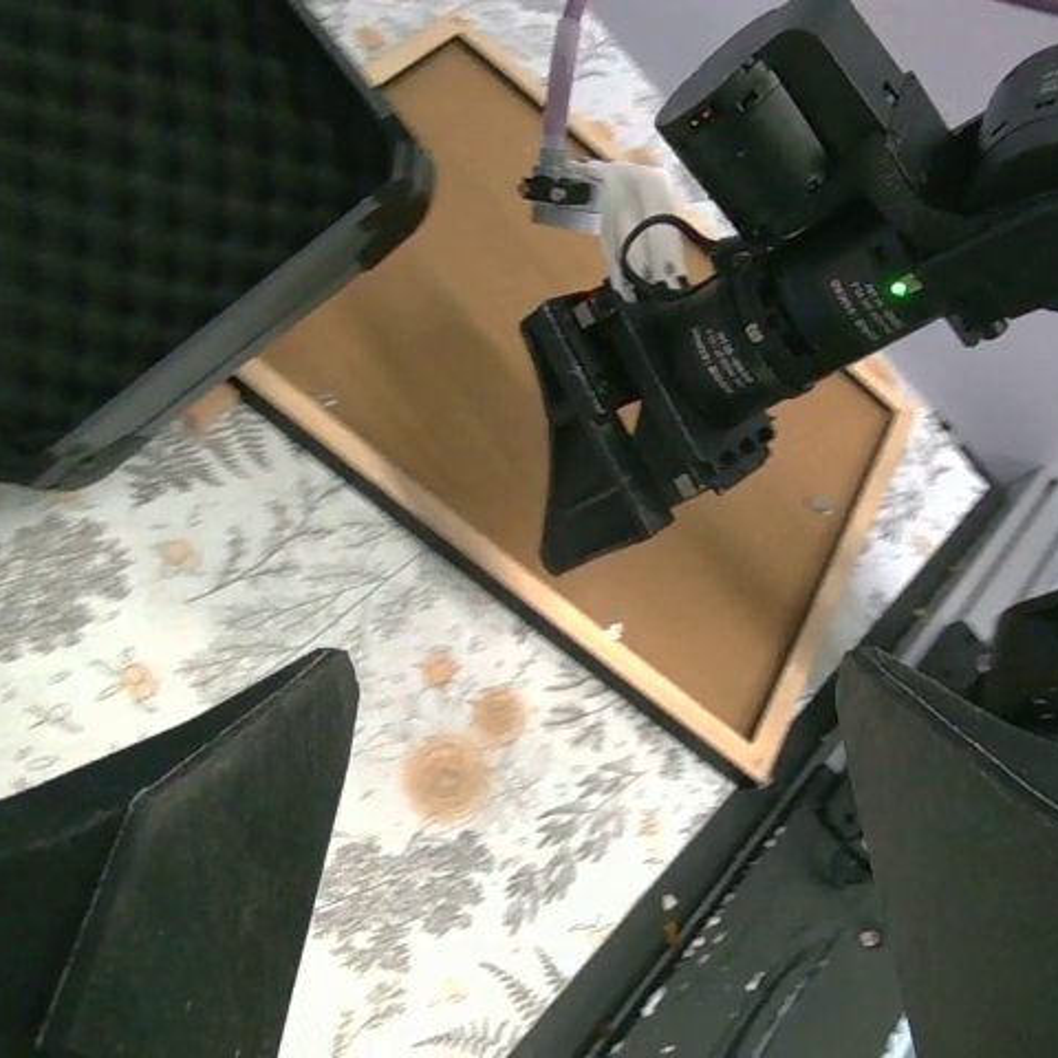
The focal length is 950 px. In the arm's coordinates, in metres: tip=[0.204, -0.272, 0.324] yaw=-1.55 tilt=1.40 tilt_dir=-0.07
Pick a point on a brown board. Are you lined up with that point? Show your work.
Brown board: at (393, 375)
Where the gripper would land, going straight down: (257, 902)
Error right in the image ≈ 0.020 m
Error up in the image ≈ 0.271 m
Image right, in the arm's axes = (cos(yaw), sin(yaw)) = (cos(-1.55), sin(-1.55)) = (0.021, -1.000)
Image up, in the arm's axes = (-sin(yaw), cos(yaw)) = (1.000, 0.021)
Move = error right × image right + error up × image up = 0.020 × (0.021, -1.000) + 0.271 × (1.000, 0.021) = (0.271, -0.014) m
Target = tip + move = (0.204, -0.272) + (0.271, -0.014) = (0.475, -0.286) m
Length of the move = √(0.271² + (-0.014)²) = 0.271 m
Lined up (within 0.02 m)? 0.271 ≥ 0.02, so no
